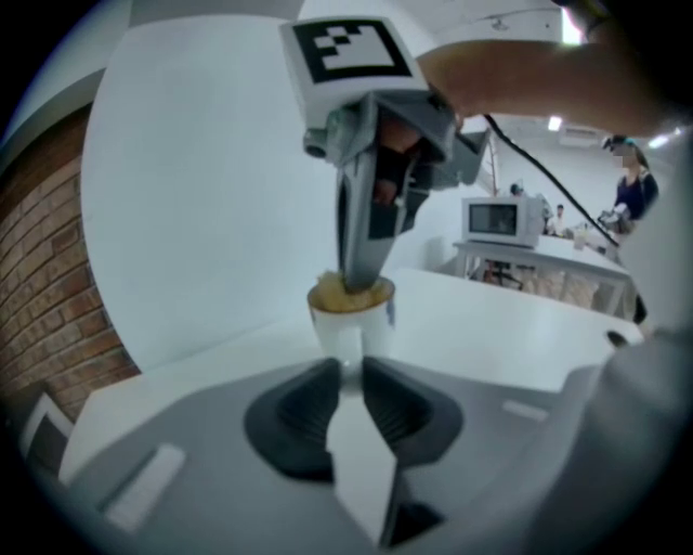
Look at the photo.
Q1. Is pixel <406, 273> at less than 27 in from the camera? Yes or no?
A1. yes

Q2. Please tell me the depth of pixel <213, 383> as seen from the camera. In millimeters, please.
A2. 146 mm or so.

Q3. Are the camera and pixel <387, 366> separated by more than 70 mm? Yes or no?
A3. yes

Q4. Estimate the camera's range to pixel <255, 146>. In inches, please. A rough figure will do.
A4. Around 8 in.

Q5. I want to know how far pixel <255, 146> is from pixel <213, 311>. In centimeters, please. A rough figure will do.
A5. It comes to 27 cm.

